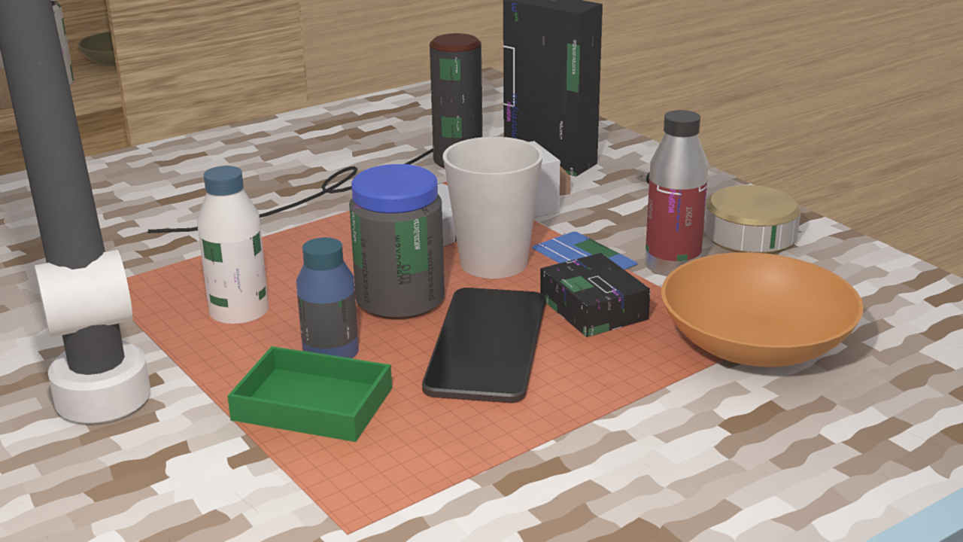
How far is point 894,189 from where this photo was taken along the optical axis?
321.5 centimetres

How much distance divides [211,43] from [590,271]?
1.073 metres

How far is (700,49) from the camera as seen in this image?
4333mm

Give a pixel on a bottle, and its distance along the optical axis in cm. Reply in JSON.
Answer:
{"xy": [676, 195], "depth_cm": 102.1}

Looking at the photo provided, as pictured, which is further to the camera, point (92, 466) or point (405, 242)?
point (405, 242)

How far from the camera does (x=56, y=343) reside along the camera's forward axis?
38.10 inches

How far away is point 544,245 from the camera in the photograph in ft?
3.637

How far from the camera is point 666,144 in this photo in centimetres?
101.6

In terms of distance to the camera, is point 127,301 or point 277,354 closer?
point 127,301

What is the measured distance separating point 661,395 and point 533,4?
1.583 ft

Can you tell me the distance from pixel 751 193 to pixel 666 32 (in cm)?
352.0

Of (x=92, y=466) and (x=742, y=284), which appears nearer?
(x=92, y=466)

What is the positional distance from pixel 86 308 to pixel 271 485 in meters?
0.178

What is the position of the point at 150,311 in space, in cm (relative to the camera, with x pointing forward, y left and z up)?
(101.1, 27.6, -3.4)

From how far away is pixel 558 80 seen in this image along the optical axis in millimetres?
1220

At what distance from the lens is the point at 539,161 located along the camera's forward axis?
101.9 cm

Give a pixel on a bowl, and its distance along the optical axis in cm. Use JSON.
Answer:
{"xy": [761, 307], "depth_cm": 98.9}

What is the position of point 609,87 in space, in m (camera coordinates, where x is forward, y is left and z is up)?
(3.974, -0.421, 0.601)

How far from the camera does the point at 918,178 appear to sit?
3276 millimetres
